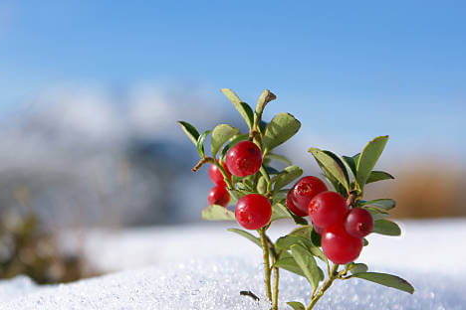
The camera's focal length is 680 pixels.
Q1. Is the breadth of the lingonberry plant smaller than 0.8 inches?
a: Yes
b: No
A1. b: No

Q2. depth from camera for the lingonberry plant
a: 5.6 inches
b: 2.0 inches
c: 1.2 inches
d: 3.4 inches
A2. a: 5.6 inches

Q3. what is distance of the plant stem at (266, 263) to the camera
a: 12.9 inches
b: 19.0 inches
c: 6.0 inches
d: 8.8 inches
A3. c: 6.0 inches

